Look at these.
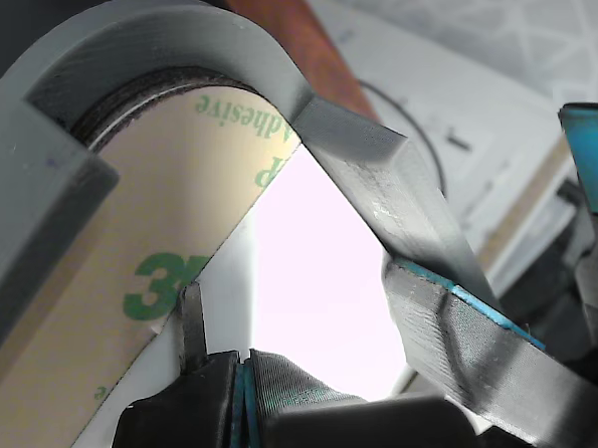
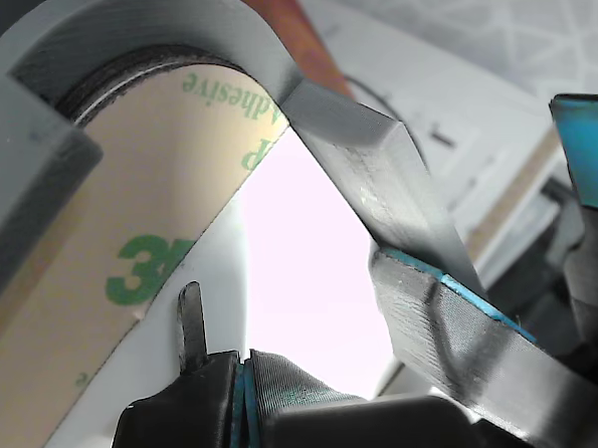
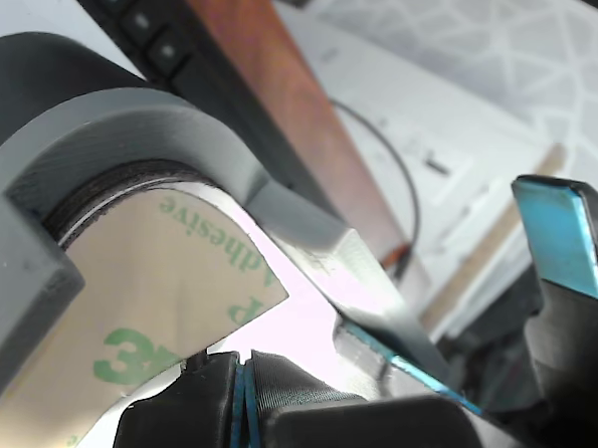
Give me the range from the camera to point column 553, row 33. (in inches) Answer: 83.9in
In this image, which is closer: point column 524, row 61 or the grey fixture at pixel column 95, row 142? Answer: the grey fixture at pixel column 95, row 142
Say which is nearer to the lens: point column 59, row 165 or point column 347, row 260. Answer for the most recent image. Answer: point column 59, row 165
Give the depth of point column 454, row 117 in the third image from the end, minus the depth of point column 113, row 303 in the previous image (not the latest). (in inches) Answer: 69.5in
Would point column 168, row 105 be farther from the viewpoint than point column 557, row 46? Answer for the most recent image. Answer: no
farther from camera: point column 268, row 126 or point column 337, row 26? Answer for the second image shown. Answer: point column 337, row 26
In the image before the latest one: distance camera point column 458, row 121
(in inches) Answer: 72.9in
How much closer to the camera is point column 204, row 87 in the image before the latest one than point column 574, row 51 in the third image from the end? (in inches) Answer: 75.7in
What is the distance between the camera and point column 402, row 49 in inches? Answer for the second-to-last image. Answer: 78.5in
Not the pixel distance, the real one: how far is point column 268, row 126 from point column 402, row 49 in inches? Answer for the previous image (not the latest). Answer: 77.9in
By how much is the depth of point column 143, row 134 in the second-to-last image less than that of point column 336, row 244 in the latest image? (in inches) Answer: 1.1in
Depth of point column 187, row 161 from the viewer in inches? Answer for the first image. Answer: 3.8in
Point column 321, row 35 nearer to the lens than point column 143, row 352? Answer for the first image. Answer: no
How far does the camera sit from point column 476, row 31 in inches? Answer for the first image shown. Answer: 81.9in
